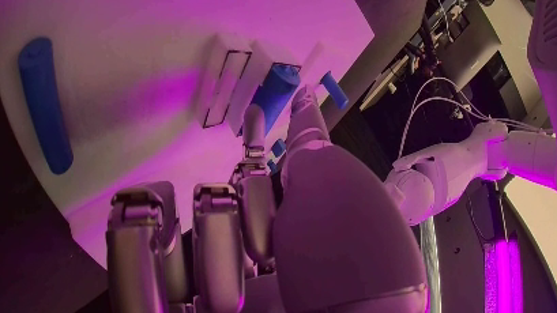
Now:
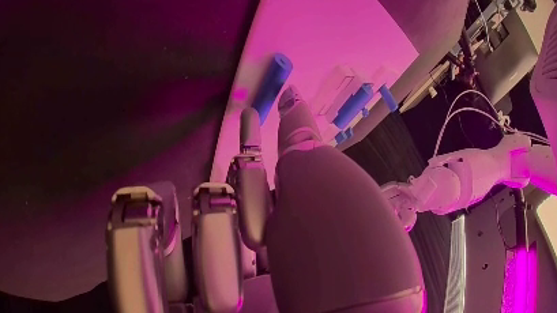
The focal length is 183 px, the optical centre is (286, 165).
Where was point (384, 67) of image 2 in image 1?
[325, 45]
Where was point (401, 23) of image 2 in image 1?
out of view
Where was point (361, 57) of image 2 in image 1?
[271, 21]
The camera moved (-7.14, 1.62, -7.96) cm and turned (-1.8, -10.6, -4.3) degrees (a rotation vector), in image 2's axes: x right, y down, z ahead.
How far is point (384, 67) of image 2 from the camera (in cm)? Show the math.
Same point in image 1: (325, 45)
Lens distortion: too large to triangulate
Depth by eye ≈ 25.0 cm
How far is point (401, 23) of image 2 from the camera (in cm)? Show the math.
Same point in image 1: out of view, so can't triangulate
Depth by eye ≈ 17.4 cm
